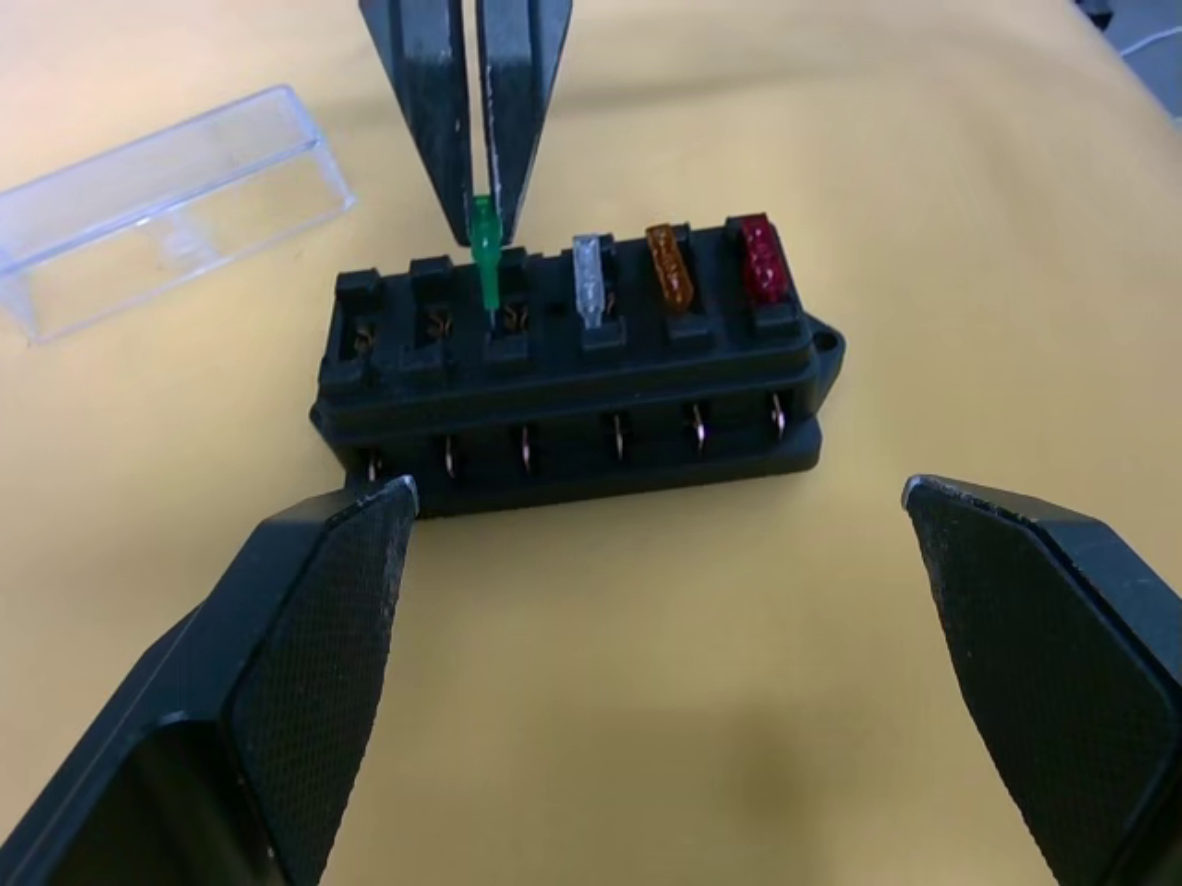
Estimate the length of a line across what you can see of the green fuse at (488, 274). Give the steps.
Actual span ≈ 2.5 cm
Opposite edges: (481, 196), (493, 321)
Span in pixels = √((493 − 481)² + (321 − 196)²) = 126 px
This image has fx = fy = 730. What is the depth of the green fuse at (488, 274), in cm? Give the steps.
Distance = focal length × actual span ÷ span in pixels = 730 × 2.5 ÷ 126 = 14.5 cm
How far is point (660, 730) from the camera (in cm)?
11.6
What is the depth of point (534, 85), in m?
0.130
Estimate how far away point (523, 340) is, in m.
0.134
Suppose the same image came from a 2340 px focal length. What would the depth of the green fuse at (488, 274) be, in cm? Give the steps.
Distance = focal length × actual span ÷ span in pixels = 2340 × 2.5 ÷ 126 = 46.4 cm
